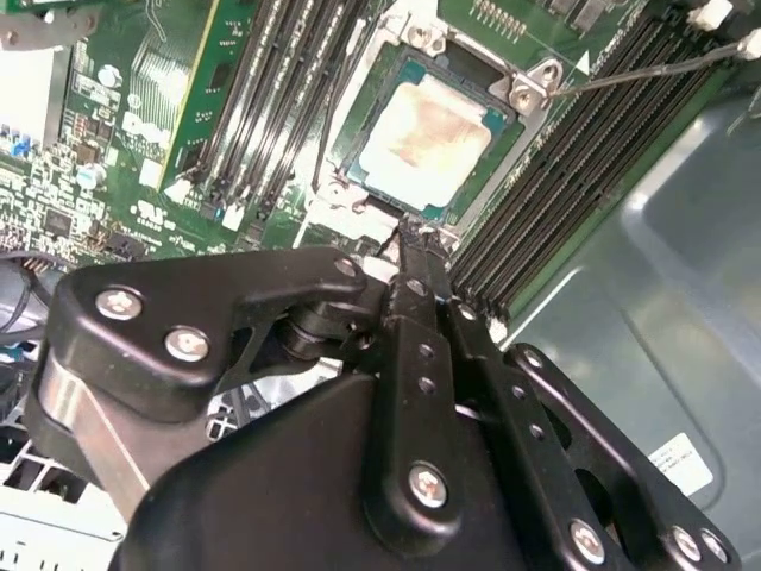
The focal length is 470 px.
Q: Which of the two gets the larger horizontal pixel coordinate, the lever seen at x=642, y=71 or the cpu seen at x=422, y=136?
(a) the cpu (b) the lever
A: b
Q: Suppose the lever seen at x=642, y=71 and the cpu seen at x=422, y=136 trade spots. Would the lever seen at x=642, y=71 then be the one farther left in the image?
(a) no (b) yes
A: b
